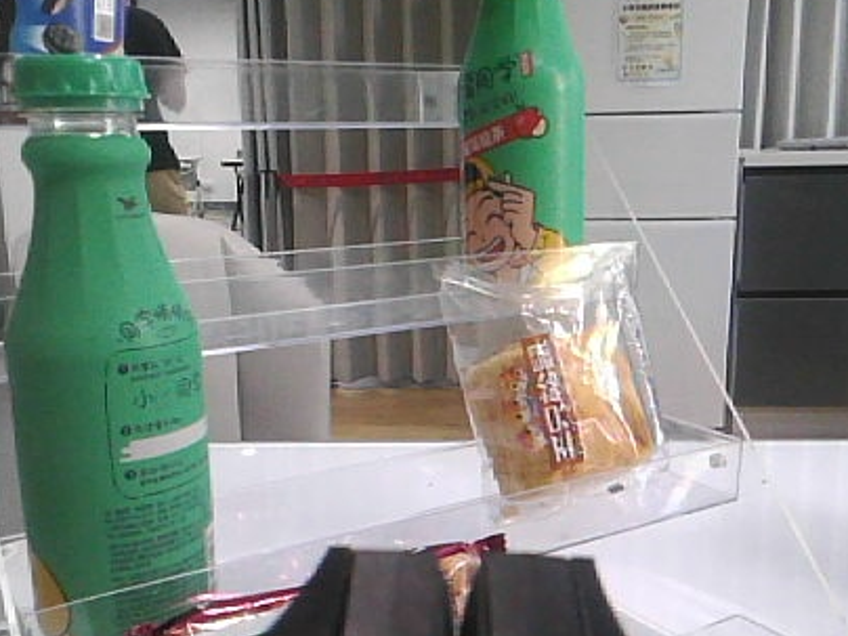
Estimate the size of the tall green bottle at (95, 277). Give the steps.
Physical span ≈ 18.8 cm
Endpoints: (73, 56), (130, 624)
Span in the image = √((130 − 73)² + (624 − 56)²) = 571 px
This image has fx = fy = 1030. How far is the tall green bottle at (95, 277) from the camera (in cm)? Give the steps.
Distance = focal length × physical span / span in the image = 1030 × 18.8 / 571 = 33.9 cm
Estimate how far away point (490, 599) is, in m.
0.102
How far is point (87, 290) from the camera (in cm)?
34.3
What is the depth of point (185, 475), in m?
0.368
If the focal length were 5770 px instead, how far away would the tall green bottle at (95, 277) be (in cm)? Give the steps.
Distance = focal length × physical span / span in the image = 5770 × 18.8 / 571 = 190.0 cm
